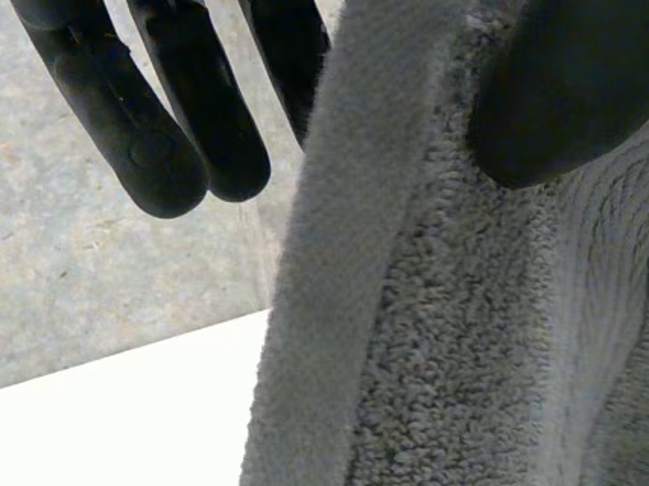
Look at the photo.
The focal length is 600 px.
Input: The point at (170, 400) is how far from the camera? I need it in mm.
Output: Estimated at 552 millimetres.
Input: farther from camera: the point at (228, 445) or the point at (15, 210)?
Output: The point at (15, 210) is deeper.
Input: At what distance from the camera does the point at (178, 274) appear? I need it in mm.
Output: 679 millimetres, roughly.
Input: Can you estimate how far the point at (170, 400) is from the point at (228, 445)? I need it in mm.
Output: Straight line: 102 millimetres.
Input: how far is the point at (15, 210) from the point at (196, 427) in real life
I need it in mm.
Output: I'd say 294 millimetres.
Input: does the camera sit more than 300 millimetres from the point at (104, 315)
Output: Yes.
